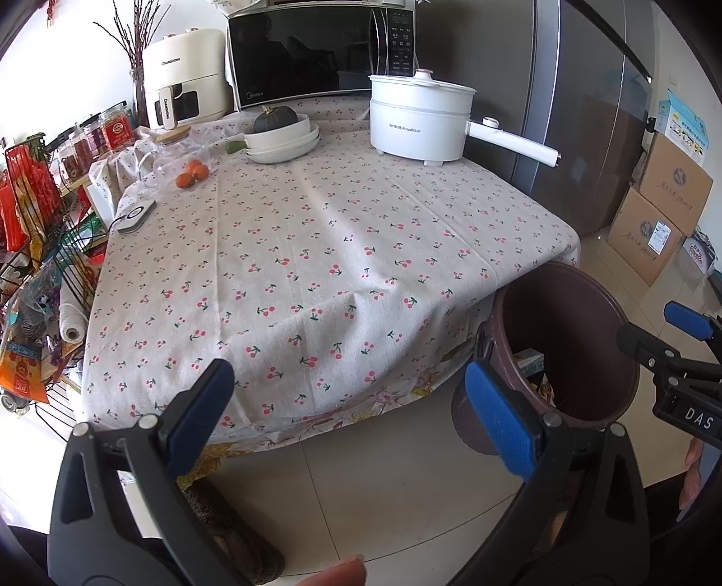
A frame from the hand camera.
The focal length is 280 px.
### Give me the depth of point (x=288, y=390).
253 mm.

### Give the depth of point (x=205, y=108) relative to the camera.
549 mm.

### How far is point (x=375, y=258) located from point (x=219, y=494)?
505 mm.

